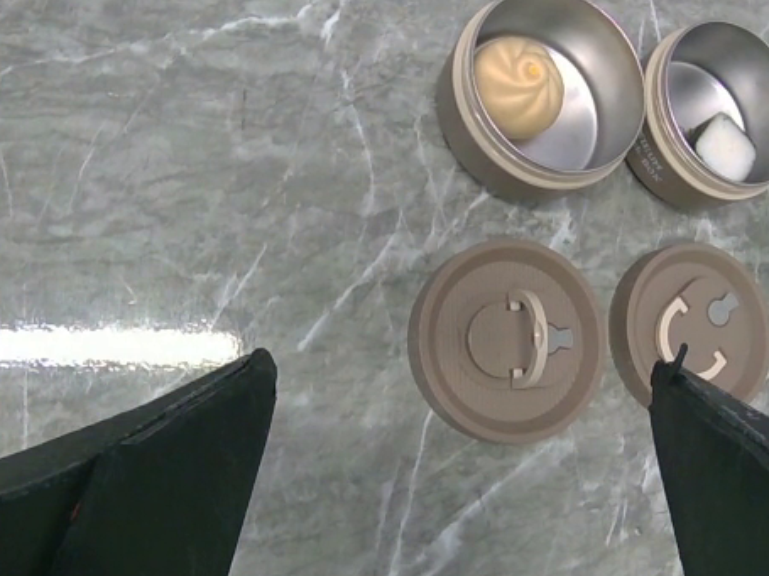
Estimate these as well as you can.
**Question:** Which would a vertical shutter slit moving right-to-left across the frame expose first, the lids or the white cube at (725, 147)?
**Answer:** the white cube

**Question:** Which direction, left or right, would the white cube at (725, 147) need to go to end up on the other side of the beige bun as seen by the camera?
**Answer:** left

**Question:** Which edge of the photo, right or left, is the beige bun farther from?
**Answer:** left

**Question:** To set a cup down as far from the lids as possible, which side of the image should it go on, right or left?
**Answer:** left

